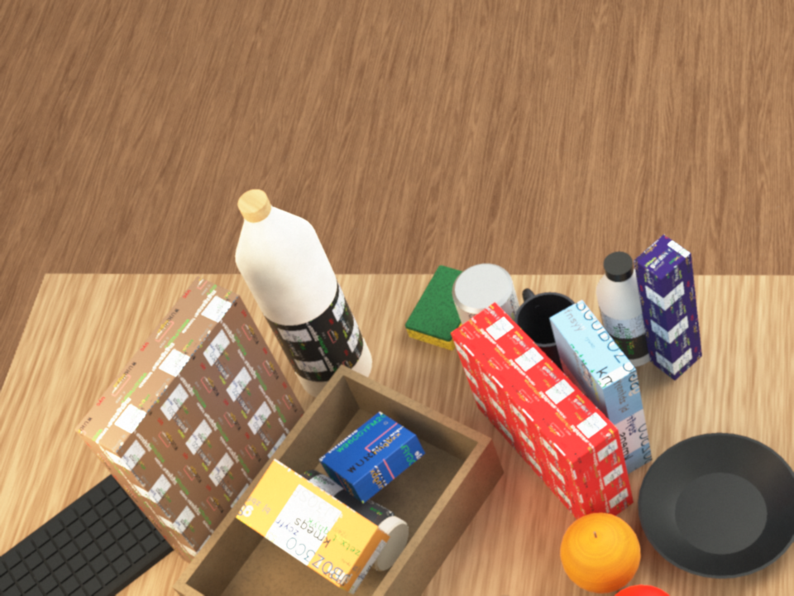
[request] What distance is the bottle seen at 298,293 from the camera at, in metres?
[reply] 1.44m.
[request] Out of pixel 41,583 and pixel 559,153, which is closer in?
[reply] Pixel 41,583.
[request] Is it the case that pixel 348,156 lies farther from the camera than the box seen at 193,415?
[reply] Yes.
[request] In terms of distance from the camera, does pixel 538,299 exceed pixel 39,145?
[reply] No.
